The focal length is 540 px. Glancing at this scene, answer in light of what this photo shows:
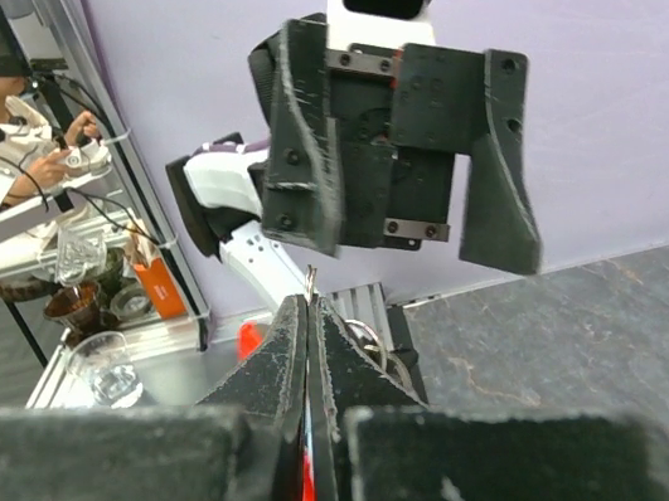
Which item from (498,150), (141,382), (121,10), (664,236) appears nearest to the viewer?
(498,150)

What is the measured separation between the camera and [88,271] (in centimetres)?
99.7

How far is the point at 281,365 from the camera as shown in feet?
0.316

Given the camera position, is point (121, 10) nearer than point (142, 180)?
Yes

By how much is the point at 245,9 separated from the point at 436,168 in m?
0.492

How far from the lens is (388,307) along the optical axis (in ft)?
2.832

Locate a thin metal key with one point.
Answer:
[311, 278]

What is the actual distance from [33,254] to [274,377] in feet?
4.417

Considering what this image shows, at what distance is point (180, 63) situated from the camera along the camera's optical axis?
27.35 inches

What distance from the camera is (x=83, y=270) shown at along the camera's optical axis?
0.995 meters

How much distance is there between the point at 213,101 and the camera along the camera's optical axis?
72.3 cm

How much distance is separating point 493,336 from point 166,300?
0.542 m

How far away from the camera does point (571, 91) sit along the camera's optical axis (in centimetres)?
74.9

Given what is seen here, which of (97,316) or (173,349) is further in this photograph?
(97,316)

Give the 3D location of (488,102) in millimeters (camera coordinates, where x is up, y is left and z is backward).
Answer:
(67, -69, -246)

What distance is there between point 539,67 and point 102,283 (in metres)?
0.821

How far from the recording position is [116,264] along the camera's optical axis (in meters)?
1.026

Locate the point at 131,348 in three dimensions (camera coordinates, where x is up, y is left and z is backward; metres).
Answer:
(-0.167, 0.348, -0.916)
